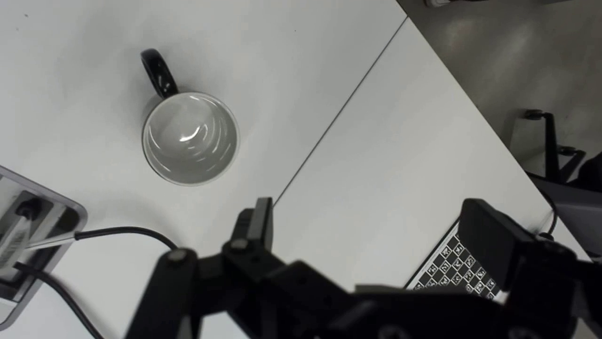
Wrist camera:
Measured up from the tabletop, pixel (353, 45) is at 0 mm.
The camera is 406 mm above the tabletop.
